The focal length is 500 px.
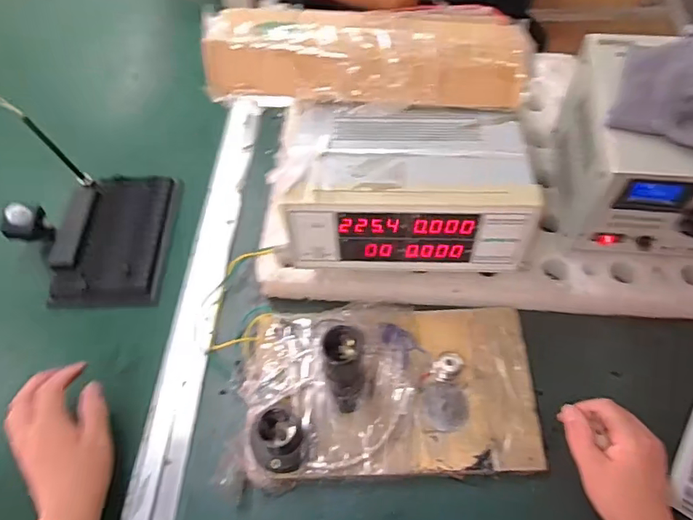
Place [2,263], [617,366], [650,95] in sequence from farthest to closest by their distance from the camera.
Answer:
[2,263] > [617,366] > [650,95]

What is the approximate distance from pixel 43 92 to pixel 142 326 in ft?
5.00

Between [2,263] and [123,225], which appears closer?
[123,225]

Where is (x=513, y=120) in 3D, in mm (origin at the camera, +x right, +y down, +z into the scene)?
(153, -125, 467)

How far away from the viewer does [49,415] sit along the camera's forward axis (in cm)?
44.8

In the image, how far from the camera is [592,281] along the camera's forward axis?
19.73 inches

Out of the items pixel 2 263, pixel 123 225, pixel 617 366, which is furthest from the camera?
pixel 2 263

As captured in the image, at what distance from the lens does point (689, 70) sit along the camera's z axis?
406mm

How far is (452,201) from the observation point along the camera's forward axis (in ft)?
1.38

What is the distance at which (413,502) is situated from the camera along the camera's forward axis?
0.44 metres

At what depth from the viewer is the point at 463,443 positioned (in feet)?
1.44

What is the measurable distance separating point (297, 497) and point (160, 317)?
26.4cm

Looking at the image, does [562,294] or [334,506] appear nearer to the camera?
[334,506]

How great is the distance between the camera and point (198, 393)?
1.630 ft

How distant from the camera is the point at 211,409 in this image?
48.6 cm

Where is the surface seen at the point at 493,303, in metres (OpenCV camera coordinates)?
(0.152, 0.046, 0.510)

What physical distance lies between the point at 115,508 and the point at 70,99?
171.2cm

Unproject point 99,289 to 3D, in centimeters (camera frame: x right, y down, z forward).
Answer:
(-28.0, 3.6, 57.8)

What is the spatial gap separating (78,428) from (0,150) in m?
1.23

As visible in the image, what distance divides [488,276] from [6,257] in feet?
3.96

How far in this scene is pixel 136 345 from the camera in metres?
0.56

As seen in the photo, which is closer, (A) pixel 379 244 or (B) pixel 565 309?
(A) pixel 379 244

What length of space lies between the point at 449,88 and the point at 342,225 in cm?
16.0
